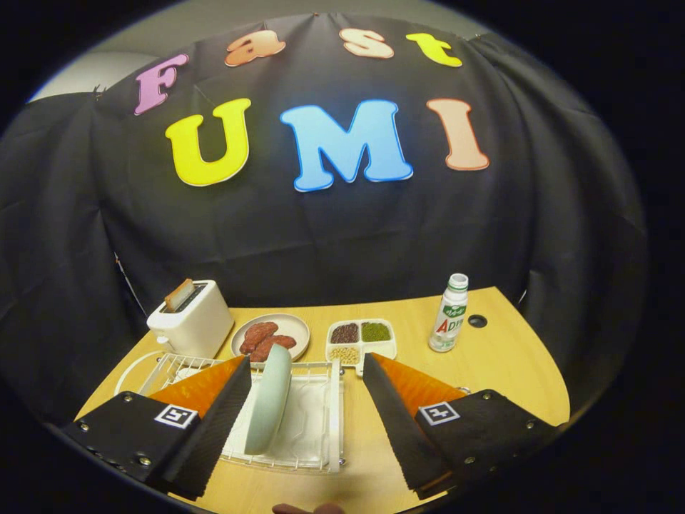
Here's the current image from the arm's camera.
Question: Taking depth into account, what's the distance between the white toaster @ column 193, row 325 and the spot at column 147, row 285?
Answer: 20.4 in

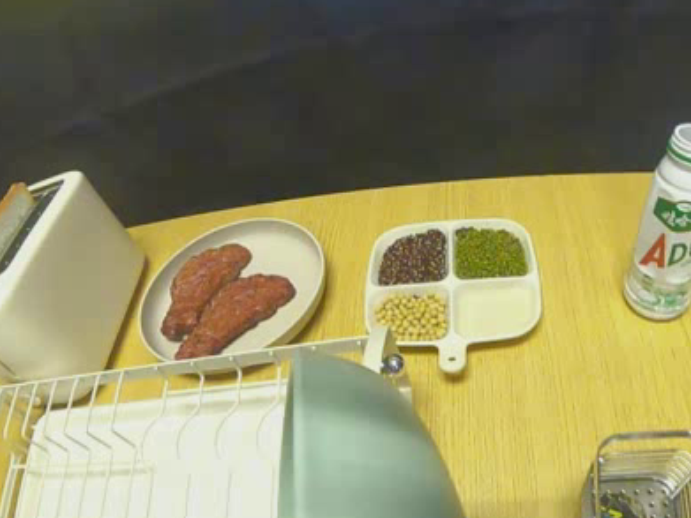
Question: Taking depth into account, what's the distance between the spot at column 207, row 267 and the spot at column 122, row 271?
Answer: 4.0 in

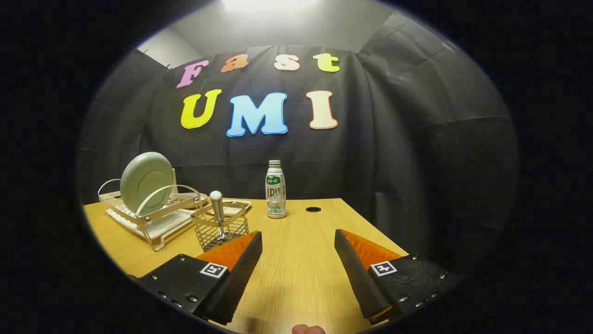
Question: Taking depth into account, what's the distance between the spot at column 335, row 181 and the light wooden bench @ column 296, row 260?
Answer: 23.8 in

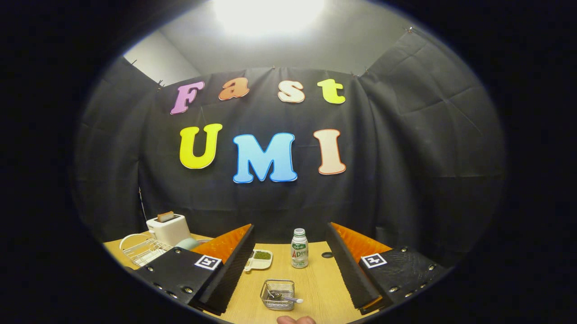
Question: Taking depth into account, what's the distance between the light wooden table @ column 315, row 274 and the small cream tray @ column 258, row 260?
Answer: 9.1 in

